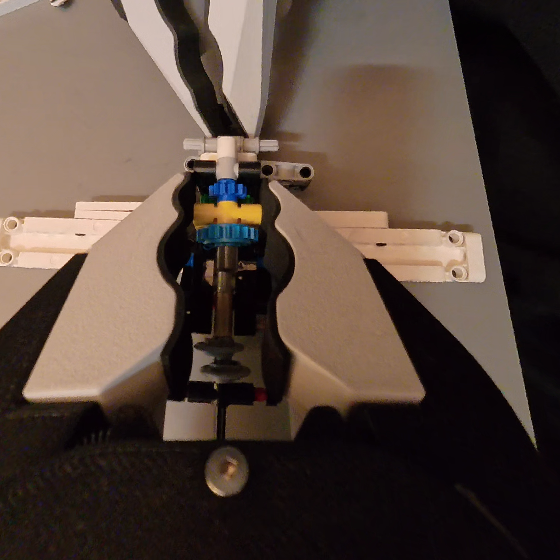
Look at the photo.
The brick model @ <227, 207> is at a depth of 4.9 inches.
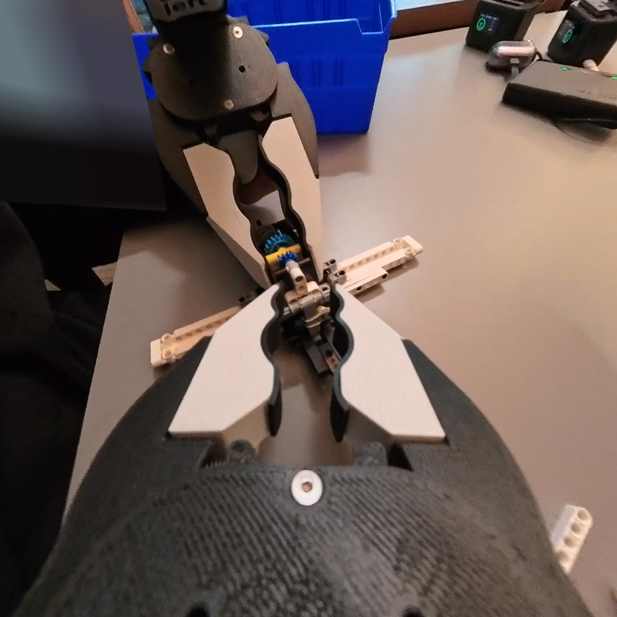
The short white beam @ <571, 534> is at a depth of 5.3 inches.
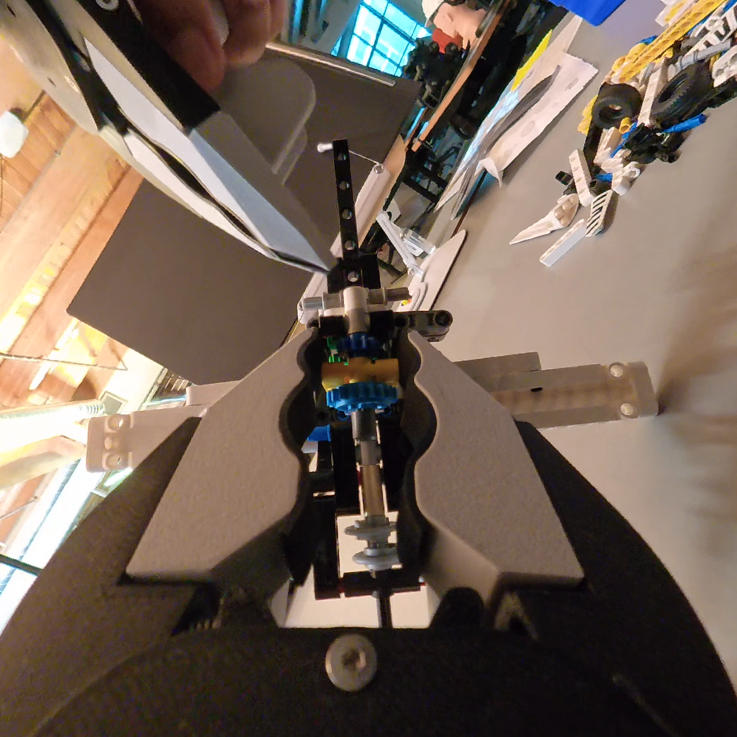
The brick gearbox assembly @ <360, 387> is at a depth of 4.9 inches.
